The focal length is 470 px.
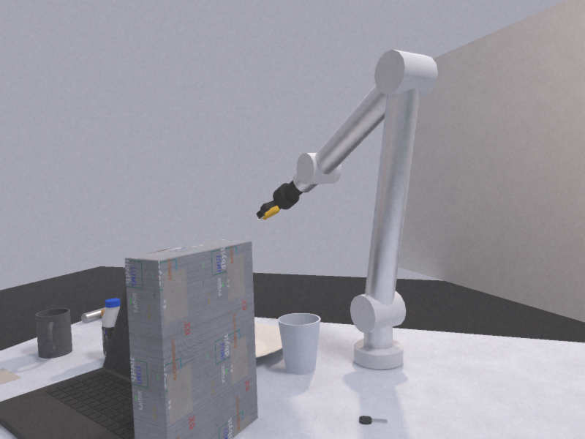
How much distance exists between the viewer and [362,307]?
915 millimetres

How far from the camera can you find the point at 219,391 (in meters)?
0.643

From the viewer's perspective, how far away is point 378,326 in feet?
2.946

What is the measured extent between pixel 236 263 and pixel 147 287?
0.152 metres

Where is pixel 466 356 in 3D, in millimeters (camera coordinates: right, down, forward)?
(359, 282, 956)

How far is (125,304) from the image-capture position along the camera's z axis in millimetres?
943

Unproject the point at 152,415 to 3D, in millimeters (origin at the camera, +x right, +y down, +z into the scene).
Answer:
(-171, 238, 567)

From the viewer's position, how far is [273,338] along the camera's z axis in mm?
1071

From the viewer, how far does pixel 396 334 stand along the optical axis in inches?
43.56

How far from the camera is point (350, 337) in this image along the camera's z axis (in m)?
1.095

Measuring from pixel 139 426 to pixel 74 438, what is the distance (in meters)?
0.152

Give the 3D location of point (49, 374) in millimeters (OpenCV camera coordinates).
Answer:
(-483, 309, 924)

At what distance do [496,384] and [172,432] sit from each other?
1.865 ft

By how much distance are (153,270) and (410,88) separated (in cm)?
53.7

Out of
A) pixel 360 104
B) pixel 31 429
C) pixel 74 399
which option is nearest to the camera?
pixel 31 429

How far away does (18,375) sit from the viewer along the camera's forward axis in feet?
3.034

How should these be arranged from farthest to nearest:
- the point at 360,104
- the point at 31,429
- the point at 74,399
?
the point at 360,104, the point at 74,399, the point at 31,429

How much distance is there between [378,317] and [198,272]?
1.383 ft

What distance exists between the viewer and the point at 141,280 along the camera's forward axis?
0.558 m

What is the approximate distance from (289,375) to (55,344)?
1.736 feet

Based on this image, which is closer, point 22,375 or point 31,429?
point 31,429

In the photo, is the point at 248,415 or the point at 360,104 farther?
the point at 360,104

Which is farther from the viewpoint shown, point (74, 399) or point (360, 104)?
point (360, 104)
